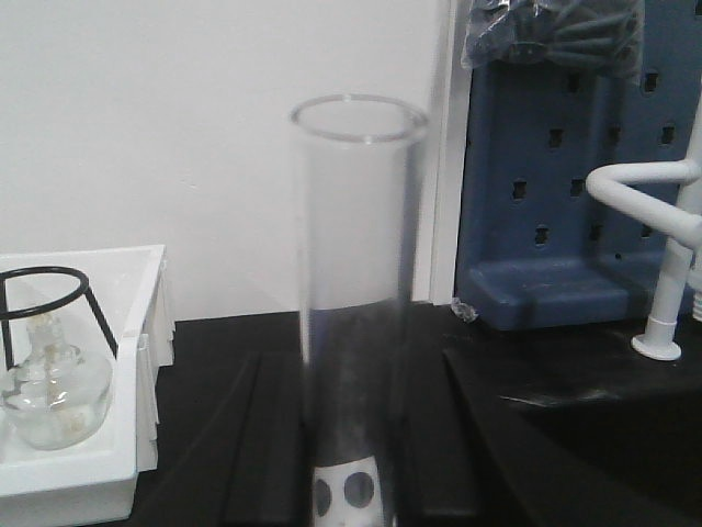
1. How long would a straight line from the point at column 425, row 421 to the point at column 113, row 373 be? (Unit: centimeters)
Roughly 41.1 centimeters.
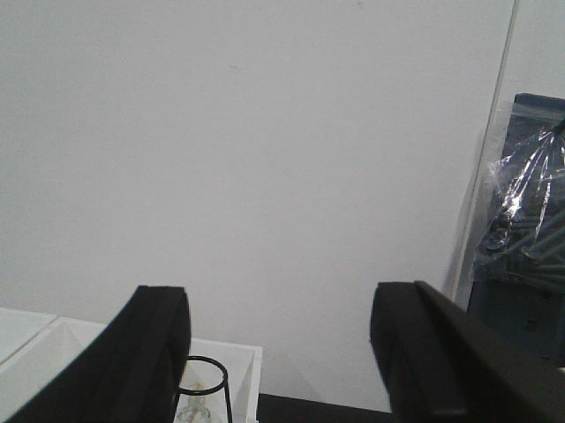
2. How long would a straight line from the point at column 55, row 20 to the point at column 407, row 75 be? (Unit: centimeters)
Roughly 54.2 centimeters.
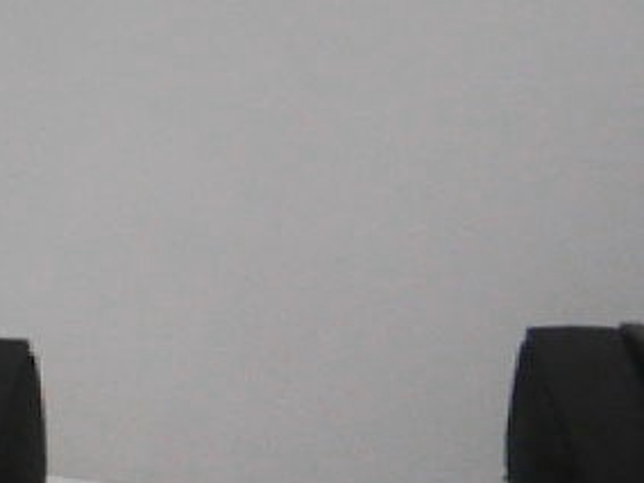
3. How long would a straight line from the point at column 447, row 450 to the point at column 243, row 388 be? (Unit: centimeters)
Roughly 13.8 centimeters.
